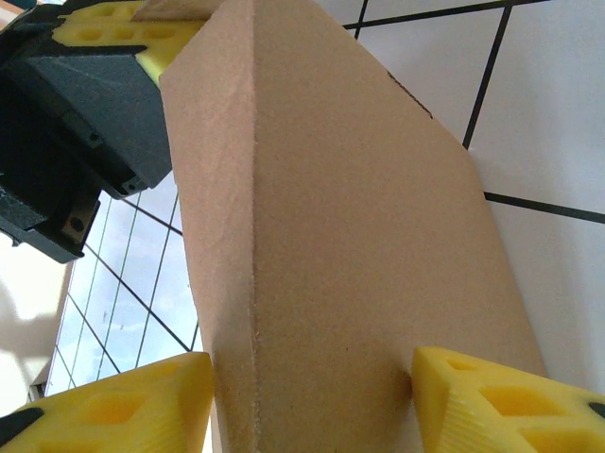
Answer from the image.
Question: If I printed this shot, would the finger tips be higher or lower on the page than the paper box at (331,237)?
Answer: Lower.

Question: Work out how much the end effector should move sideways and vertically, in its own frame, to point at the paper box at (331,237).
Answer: Right: 0.4 centimetres, up: 3.4 centimetres.

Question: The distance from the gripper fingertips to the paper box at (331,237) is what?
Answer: 3.5 centimetres.

